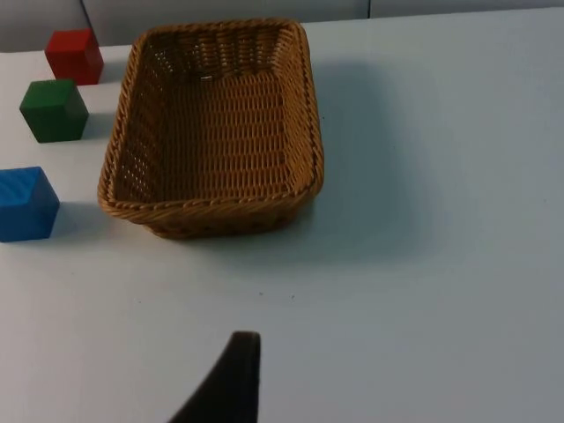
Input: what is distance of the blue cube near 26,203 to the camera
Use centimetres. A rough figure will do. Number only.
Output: 49
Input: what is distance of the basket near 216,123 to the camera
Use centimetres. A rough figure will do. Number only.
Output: 61
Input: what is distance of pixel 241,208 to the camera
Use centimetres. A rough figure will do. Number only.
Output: 45
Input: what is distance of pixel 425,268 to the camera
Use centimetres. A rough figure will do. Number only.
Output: 47
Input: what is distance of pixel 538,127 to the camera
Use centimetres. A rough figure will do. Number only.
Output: 58
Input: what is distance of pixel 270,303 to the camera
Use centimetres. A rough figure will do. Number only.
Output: 46
